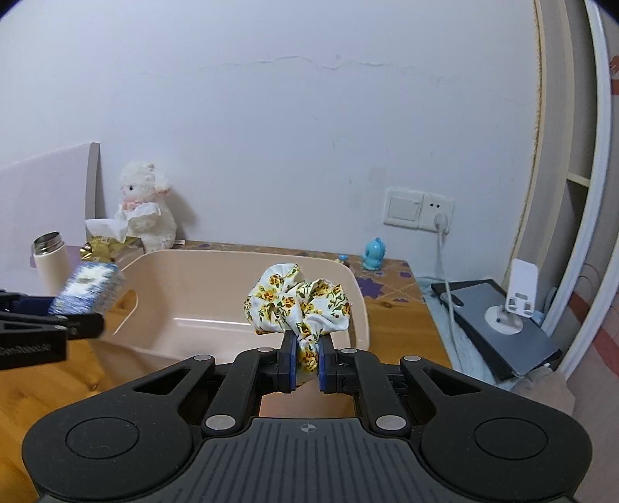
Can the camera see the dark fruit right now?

no

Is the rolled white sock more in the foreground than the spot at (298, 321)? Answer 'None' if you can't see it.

None

